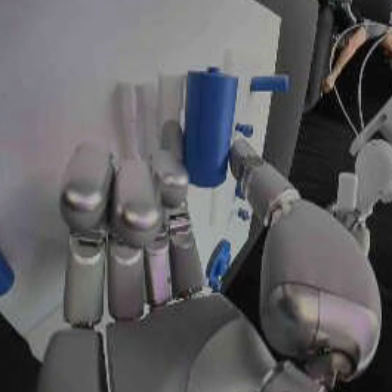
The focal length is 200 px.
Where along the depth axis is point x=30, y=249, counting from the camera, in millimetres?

92 mm

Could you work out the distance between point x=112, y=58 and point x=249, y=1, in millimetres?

171 mm

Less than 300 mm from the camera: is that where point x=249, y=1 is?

yes

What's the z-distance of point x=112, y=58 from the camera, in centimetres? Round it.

10 cm

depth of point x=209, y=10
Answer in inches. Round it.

5 in

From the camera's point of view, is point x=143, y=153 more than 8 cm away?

yes

